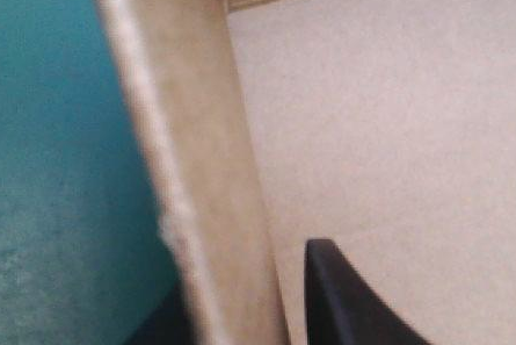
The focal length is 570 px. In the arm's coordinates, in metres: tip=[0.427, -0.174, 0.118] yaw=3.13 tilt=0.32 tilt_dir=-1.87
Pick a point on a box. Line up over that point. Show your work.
Box: at (386, 69)
Where the gripper would land: (252, 230)
Offset right in the picture ~ 0.038 m
Offset up in the picture ~ 0.045 m
Picture right, in the arm's axes = (cos(yaw), sin(yaw)) = (cos(3.13), sin(3.13)) = (-1.000, 0.012)
Picture up, in the arm's axes = (-sin(yaw), cos(yaw)) = (-0.012, -1.000)
Move = offset right * picture right + offset up * picture up = 0.038 * (-1.000, 0.012) + 0.045 * (-0.012, -1.000) = (-0.039, -0.045) m
Goal = tip + move = (0.427, -0.174) + (-0.039, -0.045) = (0.388, -0.219) m
Distance to move = sqrt((-0.039)**2 + (-0.045)**2) = 0.060 m
Lined up before the move (within 0.02 m)? 0.060 >= 0.02, so no
